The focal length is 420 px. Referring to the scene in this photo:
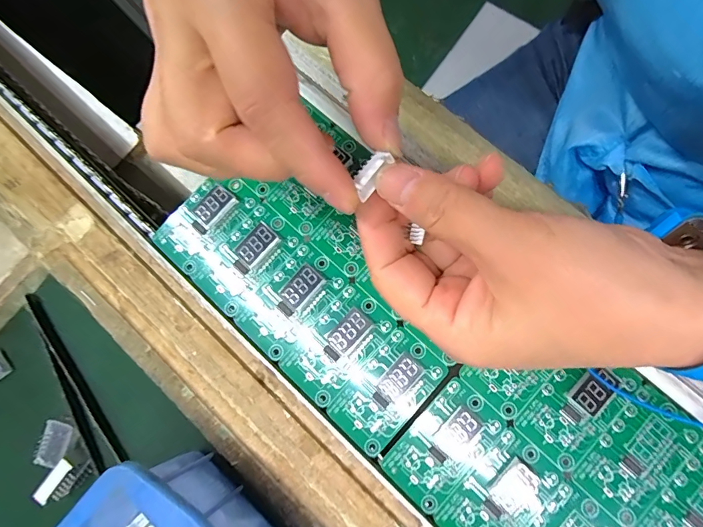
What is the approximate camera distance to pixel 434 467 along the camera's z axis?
0.695ft

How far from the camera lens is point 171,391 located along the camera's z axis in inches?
9.23

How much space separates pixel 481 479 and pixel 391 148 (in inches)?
6.72

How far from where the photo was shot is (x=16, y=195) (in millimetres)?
277

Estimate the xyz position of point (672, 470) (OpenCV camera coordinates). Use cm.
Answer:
(16.0, 10.3, 19.1)

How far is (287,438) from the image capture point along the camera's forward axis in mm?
220

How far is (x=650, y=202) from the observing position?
34.3cm

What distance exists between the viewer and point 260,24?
12.3 centimetres

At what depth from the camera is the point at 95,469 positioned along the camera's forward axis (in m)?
0.241

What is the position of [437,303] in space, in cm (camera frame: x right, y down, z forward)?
(3.2, 1.5, 15.2)

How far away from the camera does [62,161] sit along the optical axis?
0.288 meters

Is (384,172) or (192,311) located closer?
(384,172)

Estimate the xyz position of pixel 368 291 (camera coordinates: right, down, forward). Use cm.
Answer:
(1.0, 1.6, 23.6)

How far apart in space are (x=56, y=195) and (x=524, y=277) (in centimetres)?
27.8

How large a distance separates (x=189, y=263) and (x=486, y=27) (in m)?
1.134

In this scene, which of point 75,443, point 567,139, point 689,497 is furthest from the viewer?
point 567,139

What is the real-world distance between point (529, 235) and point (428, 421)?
130 millimetres

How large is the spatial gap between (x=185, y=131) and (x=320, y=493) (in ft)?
0.582

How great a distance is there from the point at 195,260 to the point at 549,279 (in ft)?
0.668

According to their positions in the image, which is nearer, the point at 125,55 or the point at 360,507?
the point at 360,507

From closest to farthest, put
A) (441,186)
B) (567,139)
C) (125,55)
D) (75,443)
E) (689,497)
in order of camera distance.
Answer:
(441,186), (689,497), (75,443), (567,139), (125,55)

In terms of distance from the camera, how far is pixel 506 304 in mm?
135

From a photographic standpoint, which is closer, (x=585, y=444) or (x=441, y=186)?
(x=441, y=186)
